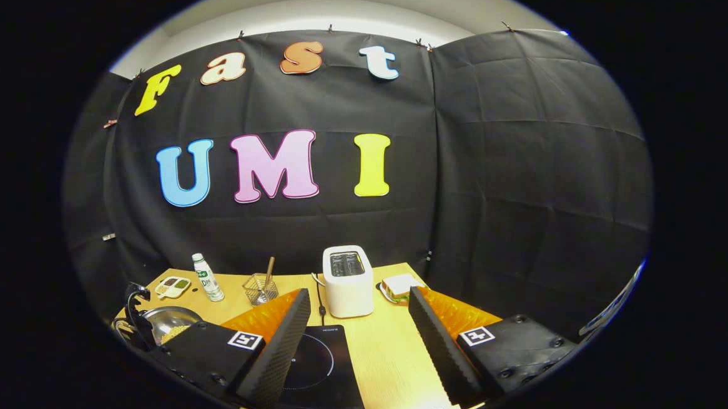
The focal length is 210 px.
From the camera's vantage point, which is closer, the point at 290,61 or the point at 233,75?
the point at 233,75

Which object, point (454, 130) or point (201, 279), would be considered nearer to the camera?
point (201, 279)

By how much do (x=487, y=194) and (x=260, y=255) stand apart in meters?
1.113

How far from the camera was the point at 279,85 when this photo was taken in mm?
745

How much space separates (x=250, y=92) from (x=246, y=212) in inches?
25.80

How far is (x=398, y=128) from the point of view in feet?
3.164

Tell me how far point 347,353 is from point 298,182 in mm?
757

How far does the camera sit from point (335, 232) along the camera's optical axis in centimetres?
92.5

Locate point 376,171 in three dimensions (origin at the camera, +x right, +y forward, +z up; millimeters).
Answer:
(59, 947, 181)

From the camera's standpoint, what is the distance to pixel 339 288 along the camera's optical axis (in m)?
0.444

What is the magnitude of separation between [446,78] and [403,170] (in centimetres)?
77.8

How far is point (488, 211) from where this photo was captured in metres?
0.789

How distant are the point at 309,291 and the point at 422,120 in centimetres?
109.7

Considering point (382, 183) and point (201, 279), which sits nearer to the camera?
point (201, 279)

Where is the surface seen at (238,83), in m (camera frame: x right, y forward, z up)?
(-0.608, 0.660, 0.678)

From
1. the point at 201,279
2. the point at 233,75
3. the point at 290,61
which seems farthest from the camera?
the point at 290,61

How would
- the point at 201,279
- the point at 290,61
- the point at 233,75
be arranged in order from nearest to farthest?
the point at 201,279 < the point at 233,75 < the point at 290,61

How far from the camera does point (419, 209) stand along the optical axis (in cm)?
103.9

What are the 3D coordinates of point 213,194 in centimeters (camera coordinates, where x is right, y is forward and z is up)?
(-68.8, 72.6, 5.1)

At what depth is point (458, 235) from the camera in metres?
0.933

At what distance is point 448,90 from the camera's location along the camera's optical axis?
94.3 centimetres

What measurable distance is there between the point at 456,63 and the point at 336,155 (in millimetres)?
1063

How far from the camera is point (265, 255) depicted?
2.781 ft
